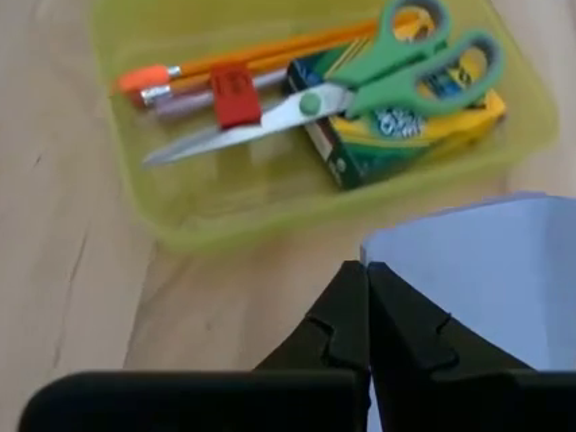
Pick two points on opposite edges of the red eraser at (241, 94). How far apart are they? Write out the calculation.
Real size ≈ 2.1 cm
Edge pixels: (213, 100), (257, 91)
Apparent size = √((257 - 213)² + (100 - 91)²) = 45 px
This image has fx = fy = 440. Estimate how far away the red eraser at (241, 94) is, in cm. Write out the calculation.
Depth = focal length · real size / apparent size = 440 · 2.1 / 45 = 20.5 cm
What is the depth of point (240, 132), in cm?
20.0
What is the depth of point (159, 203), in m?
0.204
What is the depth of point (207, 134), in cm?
19.7
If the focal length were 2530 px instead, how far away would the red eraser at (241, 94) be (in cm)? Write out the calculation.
Depth = focal length · real size / apparent size = 2530 · 2.1 / 45 = 118.1 cm
